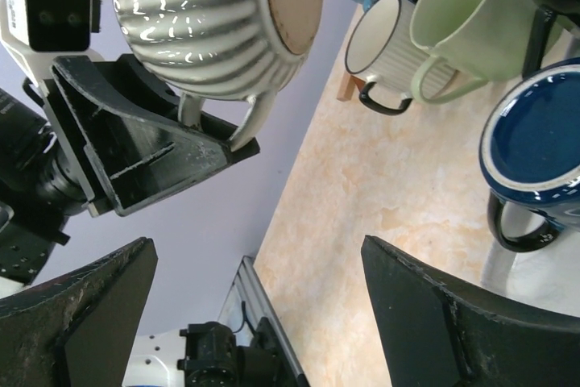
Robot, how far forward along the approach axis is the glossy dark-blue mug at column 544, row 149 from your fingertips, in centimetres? 5.7
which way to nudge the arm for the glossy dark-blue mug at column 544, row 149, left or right right
